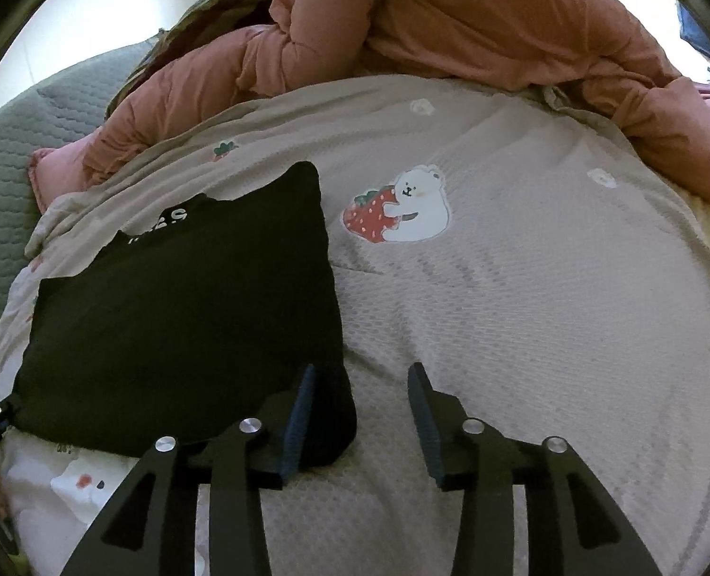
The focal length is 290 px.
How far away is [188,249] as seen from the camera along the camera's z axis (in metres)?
0.19

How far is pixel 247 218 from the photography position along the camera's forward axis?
0.20 metres

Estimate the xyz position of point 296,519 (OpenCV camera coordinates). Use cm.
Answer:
(-2.4, 9.0, 8.5)

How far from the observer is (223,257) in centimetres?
17.4

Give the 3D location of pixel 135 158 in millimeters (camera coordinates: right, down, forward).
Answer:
(-431, -259, 406)

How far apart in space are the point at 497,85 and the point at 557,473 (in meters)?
0.50

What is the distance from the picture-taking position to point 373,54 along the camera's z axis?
0.39 metres

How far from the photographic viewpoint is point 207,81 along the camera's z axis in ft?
1.21

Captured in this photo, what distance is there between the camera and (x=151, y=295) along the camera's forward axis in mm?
165

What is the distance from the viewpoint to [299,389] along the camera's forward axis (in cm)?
9.5

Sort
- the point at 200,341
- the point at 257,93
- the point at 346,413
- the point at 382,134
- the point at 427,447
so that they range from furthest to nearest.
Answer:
the point at 257,93
the point at 382,134
the point at 200,341
the point at 346,413
the point at 427,447

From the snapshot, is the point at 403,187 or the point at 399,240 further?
the point at 403,187

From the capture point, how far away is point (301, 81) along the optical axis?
0.38m

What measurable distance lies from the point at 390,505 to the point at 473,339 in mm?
84

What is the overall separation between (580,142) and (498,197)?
0.20 meters

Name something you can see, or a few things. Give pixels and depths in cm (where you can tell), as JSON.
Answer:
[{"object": "pink quilt", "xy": [458, 31]}, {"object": "beige blanket", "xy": [530, 295], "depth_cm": 13.7}]

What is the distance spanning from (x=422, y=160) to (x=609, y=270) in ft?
0.60
